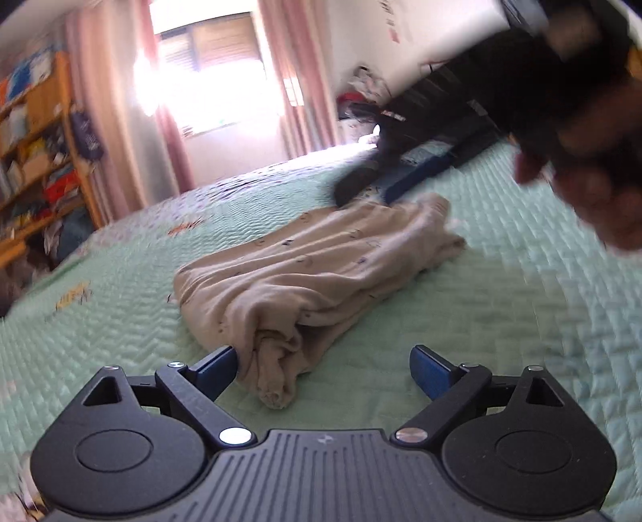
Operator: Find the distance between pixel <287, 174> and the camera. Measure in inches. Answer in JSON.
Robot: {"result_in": 38.9}
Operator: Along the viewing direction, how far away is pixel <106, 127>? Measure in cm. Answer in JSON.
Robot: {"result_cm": 155.0}
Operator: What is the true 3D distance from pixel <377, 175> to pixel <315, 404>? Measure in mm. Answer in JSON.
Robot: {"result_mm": 119}
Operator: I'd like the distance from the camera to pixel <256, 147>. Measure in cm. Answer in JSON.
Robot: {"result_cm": 225.1}
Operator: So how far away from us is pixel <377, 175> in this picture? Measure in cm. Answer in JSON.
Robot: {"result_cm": 14.8}
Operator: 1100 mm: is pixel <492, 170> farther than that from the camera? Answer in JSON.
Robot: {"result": false}
